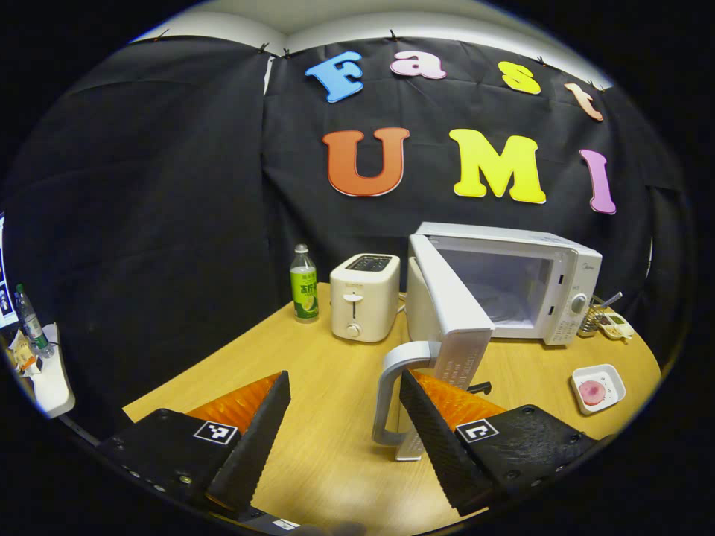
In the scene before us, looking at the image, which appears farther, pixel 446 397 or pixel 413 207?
pixel 413 207

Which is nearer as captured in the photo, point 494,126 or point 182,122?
point 182,122

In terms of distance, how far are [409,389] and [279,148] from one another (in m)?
0.942

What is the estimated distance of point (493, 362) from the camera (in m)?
0.369

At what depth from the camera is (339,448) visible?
0.218 meters

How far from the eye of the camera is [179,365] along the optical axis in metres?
0.615

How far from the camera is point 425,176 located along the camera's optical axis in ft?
2.333

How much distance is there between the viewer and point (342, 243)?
82.0cm

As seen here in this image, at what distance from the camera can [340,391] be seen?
328mm

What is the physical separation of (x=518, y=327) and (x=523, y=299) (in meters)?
0.111

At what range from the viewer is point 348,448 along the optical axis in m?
0.218

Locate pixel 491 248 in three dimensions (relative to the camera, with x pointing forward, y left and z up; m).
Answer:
(0.377, -0.239, 0.041)

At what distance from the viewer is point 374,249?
0.805 meters

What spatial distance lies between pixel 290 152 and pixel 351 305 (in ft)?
2.300

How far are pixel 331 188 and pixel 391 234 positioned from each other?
27.7cm

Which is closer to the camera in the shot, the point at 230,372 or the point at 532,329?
the point at 230,372

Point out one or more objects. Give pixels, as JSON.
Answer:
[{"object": "microwave door", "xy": [445, 305]}]

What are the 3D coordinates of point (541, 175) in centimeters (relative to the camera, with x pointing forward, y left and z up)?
(59.5, -65.4, 37.6)
